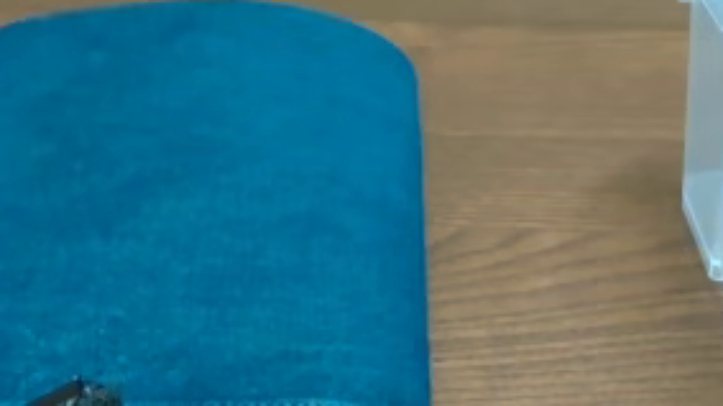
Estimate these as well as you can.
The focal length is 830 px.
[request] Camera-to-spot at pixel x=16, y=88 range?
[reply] roughly 42.0 cm
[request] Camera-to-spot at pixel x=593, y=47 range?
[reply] roughly 55.9 cm
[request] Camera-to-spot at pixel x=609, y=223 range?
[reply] roughly 39.5 cm
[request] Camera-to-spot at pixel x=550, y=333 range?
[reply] roughly 33.8 cm
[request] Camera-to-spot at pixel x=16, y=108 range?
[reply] roughly 40.4 cm
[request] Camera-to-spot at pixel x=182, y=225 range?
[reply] roughly 31.8 cm
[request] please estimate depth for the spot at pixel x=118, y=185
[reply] roughly 34.2 cm
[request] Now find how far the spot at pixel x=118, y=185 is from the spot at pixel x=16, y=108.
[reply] roughly 9.4 cm
